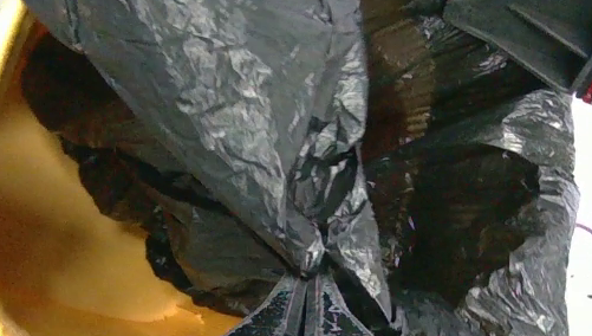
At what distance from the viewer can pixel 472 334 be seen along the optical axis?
0.214 meters

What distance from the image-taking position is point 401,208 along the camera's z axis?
297 millimetres

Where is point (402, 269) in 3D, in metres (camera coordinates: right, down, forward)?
(0.061, 0.057, 0.283)

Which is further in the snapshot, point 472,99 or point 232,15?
point 472,99

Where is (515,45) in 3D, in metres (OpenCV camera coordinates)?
(0.111, -0.062, 0.256)

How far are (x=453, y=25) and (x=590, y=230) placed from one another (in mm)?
626

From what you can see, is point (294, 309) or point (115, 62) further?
point (115, 62)

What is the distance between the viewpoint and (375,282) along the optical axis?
0.142 meters

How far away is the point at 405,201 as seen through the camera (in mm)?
295

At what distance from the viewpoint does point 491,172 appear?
0.845 ft

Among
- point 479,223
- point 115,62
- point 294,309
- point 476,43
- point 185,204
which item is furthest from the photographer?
point 476,43

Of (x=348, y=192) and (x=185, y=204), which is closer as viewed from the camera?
(x=348, y=192)

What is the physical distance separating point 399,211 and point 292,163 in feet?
0.571

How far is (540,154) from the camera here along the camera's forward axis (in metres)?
0.247

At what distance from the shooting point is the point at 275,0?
0.146 metres

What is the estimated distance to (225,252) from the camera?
0.664 feet

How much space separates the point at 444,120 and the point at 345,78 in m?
0.152

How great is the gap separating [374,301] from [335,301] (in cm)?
3.6

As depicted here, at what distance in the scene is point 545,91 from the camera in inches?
10.08

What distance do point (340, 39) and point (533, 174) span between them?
0.474ft

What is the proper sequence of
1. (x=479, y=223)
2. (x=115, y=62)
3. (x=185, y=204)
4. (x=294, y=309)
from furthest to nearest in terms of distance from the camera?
(x=479, y=223), (x=185, y=204), (x=115, y=62), (x=294, y=309)

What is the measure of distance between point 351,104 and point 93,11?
2.74 inches

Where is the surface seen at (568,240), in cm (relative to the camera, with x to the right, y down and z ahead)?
(13.2, 3.5, 23.6)
